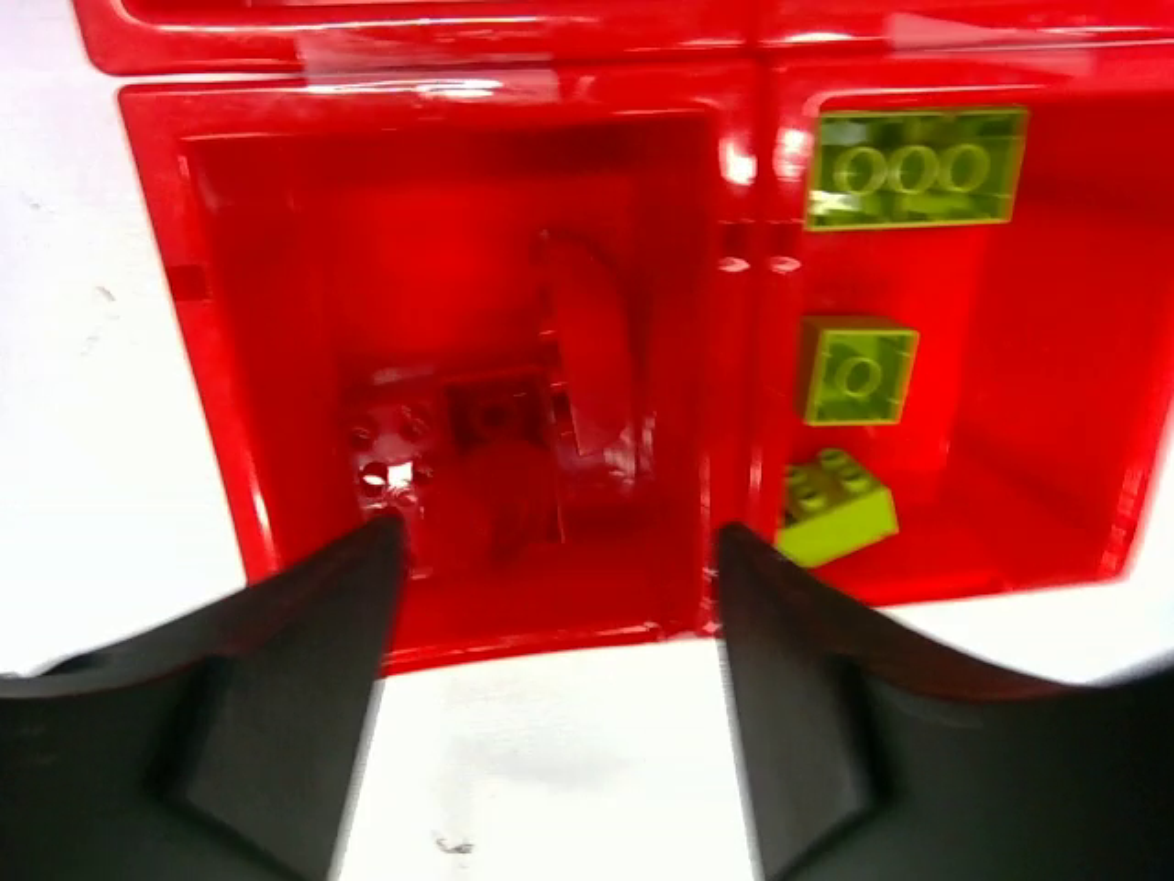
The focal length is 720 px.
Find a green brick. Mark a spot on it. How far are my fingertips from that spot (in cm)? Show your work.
Where the fingertips would meet: at (553, 533), depth ≈ 14.9 cm
Green brick: at (837, 512), depth ≈ 23.5 cm
Ahead = object depth - fingertip depth = 23.5 - 14.9 = 8.6 cm
Right of the fingertips ≈ 9.0 cm
Down from the fingertips ≈ 0.3 cm
Straight-line distance = sqrt(ahead^2 + right^2 + down^2) = sqrt(8.6^2 + 9.0^2 + 0.3^2) = 12.5 cm
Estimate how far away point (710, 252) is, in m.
0.152
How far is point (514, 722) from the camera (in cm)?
29.7
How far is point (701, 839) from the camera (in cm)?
34.3
